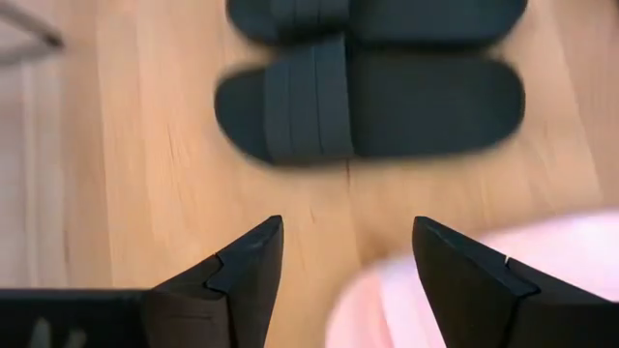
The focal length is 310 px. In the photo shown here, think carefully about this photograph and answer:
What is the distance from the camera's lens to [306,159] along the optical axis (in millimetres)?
248

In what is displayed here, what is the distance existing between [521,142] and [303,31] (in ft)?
0.655

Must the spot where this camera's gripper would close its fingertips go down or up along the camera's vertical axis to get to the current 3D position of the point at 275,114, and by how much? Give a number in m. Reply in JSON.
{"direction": "up", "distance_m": 0.066}

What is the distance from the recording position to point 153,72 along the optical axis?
0.983 ft

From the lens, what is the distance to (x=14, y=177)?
1.016 feet

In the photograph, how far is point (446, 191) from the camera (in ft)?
0.833

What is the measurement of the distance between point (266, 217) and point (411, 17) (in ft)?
0.663

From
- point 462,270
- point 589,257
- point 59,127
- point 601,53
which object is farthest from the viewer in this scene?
point 59,127

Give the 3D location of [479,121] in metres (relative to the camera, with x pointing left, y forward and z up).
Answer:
(-0.128, 0.239, 0.043)

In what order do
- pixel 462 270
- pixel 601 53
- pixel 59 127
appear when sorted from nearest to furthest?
pixel 462 270, pixel 601 53, pixel 59 127

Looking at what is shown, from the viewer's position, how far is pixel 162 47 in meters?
0.301

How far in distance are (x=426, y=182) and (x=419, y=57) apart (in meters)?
0.101

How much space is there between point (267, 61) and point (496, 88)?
7.59 inches

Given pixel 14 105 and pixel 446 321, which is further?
pixel 14 105

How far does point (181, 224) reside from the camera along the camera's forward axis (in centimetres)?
28.1

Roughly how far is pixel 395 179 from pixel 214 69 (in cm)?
19.3

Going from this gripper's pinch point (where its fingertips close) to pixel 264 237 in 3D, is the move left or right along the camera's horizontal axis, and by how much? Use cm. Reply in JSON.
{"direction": "left", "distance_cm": 2.3}

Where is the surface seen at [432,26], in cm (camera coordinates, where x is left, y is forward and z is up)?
(-9.5, 24.5, 11.9)

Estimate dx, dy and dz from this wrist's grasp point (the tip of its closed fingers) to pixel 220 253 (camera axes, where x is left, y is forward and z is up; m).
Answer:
(0.032, -0.035, 0.001)

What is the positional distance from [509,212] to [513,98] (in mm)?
89

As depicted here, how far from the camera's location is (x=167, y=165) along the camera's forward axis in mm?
288

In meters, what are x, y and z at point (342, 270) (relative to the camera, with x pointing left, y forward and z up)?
(-0.025, 0.259, -0.077)

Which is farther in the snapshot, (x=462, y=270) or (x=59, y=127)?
(x=59, y=127)

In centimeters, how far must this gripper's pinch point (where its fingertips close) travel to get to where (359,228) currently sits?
15.6

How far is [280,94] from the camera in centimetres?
22.9

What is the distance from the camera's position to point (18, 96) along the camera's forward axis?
12.60 inches

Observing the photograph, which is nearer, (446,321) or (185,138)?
(446,321)
